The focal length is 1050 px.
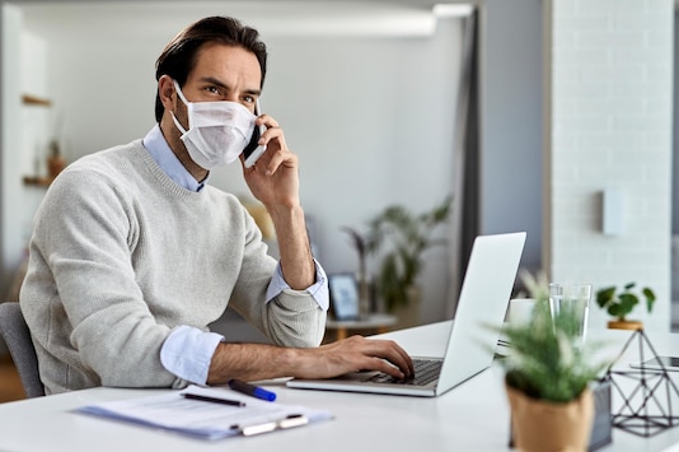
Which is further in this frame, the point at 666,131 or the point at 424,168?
the point at 424,168

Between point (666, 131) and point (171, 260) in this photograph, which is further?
point (666, 131)

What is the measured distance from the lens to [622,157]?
14.6 feet

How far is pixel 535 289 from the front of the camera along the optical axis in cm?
96

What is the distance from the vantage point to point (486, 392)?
1.42m

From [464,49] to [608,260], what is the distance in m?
4.31

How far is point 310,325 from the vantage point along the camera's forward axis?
194cm

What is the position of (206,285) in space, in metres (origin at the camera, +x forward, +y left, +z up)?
(1.86, 0.24, -0.11)

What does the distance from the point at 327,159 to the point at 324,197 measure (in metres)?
0.34

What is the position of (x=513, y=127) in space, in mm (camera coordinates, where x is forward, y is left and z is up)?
(6844, -1133, 639)

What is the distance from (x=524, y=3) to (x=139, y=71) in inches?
155

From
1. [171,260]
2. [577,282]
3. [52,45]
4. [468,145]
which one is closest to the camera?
[171,260]

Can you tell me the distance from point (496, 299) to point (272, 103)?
790cm

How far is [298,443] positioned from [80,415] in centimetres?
30

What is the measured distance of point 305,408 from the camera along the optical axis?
1.24 metres

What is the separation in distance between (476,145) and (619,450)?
6777mm

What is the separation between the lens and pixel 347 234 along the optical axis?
9.17 metres

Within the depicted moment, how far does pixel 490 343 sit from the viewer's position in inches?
63.3

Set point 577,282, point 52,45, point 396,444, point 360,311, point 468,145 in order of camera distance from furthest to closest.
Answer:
1. point 52,45
2. point 468,145
3. point 360,311
4. point 577,282
5. point 396,444

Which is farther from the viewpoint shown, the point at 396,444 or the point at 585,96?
the point at 585,96

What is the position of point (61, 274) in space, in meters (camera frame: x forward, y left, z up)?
(1.53, 0.41, -0.07)

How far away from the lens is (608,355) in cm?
188

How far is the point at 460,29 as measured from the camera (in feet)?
29.8
